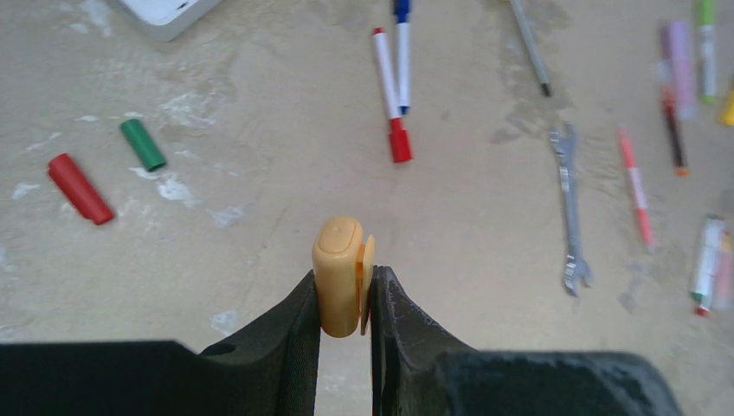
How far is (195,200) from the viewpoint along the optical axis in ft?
0.780

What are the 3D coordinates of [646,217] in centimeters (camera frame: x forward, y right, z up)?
(41.9, 31.2, -0.7)

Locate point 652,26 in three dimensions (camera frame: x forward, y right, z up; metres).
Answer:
(0.441, 0.335, 0.221)

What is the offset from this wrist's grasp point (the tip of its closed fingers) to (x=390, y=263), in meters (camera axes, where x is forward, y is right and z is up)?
(0.145, 0.022, -0.016)

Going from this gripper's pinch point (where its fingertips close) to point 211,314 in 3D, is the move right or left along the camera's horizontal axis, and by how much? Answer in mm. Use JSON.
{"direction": "left", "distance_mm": 97}

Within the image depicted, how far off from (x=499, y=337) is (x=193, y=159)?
0.291 m

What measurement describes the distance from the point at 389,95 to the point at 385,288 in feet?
0.675

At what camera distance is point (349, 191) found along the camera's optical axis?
280 mm

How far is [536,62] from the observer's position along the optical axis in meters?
0.355

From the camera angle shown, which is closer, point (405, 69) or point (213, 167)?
point (213, 167)

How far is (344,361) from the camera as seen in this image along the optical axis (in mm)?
276

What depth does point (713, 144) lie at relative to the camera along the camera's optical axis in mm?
489

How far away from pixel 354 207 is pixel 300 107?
0.082 meters

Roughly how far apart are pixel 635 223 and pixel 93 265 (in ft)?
1.657

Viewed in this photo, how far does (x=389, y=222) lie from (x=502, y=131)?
0.143 m

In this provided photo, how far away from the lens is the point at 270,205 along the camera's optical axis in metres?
0.257

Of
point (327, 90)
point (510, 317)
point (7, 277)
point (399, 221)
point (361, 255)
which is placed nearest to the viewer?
point (361, 255)

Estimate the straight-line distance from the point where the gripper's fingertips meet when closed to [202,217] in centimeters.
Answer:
13.8

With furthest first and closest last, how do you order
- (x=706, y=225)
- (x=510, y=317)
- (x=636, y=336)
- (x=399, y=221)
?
(x=706, y=225)
(x=636, y=336)
(x=510, y=317)
(x=399, y=221)

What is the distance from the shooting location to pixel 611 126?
0.405 meters

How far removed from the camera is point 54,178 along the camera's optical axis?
203mm

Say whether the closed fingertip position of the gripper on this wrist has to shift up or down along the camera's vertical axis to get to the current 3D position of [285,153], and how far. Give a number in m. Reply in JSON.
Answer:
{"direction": "up", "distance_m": 0.065}

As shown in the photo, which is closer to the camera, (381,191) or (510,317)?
(381,191)

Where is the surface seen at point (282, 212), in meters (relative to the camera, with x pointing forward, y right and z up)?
(0.260, -0.063, -0.001)

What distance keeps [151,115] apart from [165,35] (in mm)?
49

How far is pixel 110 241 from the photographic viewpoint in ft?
0.717

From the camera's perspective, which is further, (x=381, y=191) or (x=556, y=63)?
(x=556, y=63)
